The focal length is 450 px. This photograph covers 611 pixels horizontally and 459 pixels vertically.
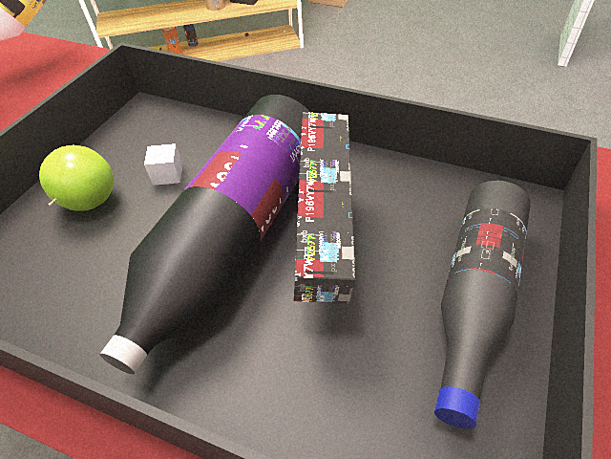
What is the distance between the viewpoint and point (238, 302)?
435 mm

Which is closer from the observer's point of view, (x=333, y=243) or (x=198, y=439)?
(x=198, y=439)

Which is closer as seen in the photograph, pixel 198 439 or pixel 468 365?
pixel 198 439

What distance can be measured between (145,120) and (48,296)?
281 mm

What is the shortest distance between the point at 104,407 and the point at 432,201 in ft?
1.229

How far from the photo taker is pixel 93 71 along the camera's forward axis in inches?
23.28

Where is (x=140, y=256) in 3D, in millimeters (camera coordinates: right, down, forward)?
(-133, 22, 373)

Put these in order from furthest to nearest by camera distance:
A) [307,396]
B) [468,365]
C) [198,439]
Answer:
[307,396] → [468,365] → [198,439]

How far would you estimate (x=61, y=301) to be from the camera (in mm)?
447

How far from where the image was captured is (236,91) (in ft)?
1.965

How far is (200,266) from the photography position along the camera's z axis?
37.1 centimetres

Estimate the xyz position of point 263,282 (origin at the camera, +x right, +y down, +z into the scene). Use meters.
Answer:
(-0.041, 0.052, 0.448)

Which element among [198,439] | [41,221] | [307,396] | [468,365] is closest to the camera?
[198,439]

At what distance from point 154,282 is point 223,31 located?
200.0 cm

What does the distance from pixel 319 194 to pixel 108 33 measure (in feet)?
5.596

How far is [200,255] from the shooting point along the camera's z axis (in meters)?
0.373

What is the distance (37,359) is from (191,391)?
0.117 m

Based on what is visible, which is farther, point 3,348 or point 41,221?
point 41,221

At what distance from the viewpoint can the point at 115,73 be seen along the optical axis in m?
0.627

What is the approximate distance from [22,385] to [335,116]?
1.214ft

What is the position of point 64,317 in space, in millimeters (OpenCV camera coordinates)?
(-226, 83, 435)

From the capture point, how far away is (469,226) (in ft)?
1.370

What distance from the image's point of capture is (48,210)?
1.732 ft
